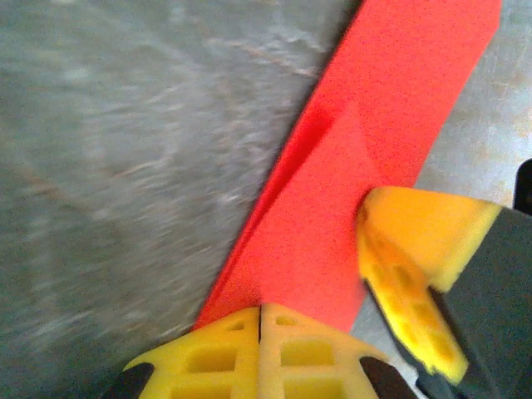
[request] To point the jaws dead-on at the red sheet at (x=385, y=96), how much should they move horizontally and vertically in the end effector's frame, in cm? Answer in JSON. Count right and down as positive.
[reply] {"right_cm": 3.9, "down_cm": -5.6}
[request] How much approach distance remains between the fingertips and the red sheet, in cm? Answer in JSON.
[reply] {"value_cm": 4.5}
